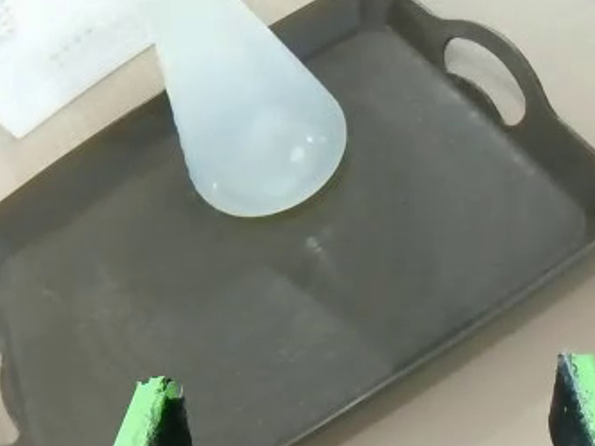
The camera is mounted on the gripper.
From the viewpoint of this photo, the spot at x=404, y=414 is 310 millimeters away.
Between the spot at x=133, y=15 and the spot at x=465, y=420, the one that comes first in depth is the spot at x=465, y=420.
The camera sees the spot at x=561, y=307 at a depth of 311 millimeters.
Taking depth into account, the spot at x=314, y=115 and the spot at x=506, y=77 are 129 millimeters apart.
